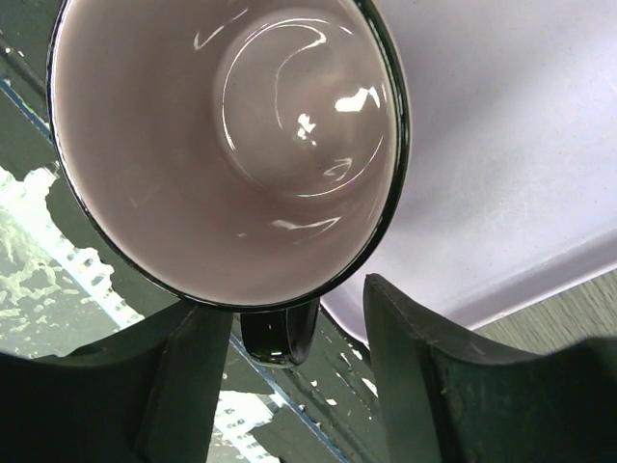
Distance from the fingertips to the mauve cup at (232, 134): 3 inches.
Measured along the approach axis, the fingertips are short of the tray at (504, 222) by 1 inch.
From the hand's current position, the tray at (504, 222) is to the right.
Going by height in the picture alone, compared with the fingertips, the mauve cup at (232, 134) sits higher.
